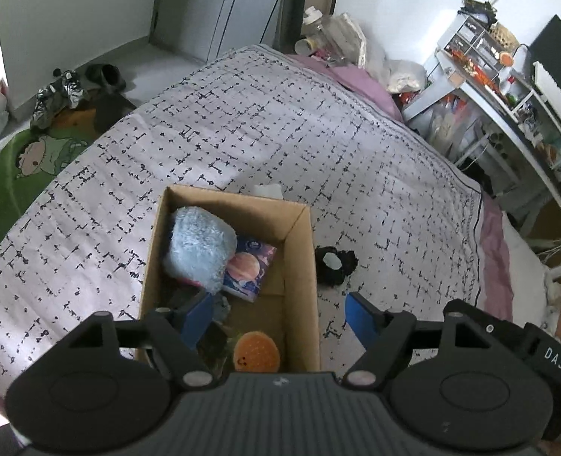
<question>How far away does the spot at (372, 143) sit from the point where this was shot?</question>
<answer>around 57 cm</answer>
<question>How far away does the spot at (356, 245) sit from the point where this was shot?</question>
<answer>around 40 cm</answer>
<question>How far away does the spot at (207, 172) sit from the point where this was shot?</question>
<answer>around 39 cm</answer>
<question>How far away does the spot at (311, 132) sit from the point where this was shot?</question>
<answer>around 52 cm</answer>
